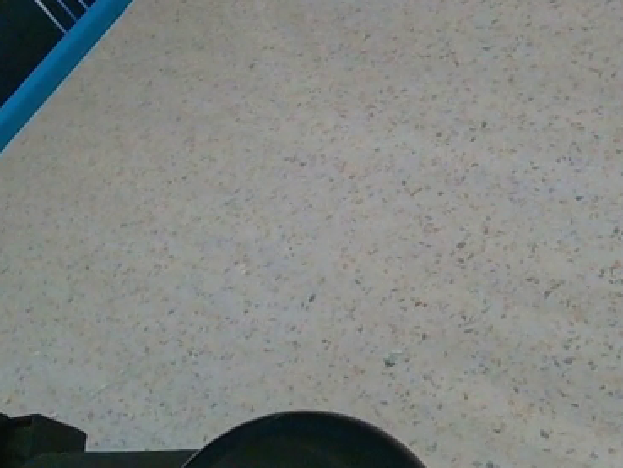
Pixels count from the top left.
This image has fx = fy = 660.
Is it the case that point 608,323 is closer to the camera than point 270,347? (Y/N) Y.
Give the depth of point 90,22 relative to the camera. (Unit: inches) 28.9 inches.
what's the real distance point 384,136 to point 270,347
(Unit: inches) 6.0 inches.
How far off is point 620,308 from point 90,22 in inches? 25.1 inches.
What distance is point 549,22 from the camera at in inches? 16.3 inches.
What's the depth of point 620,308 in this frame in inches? 11.3 inches.
